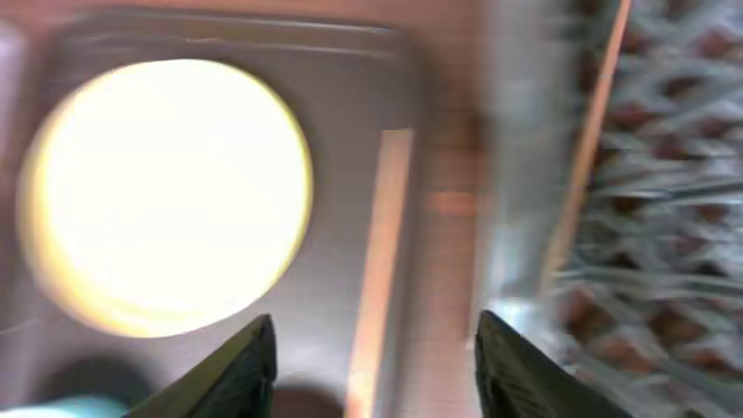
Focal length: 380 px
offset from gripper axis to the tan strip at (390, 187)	Right 1.5 centimetres / down 2.5 centimetres
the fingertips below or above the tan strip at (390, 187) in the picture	Below
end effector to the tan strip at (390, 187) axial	17.2 centimetres
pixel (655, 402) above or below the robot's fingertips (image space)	Below
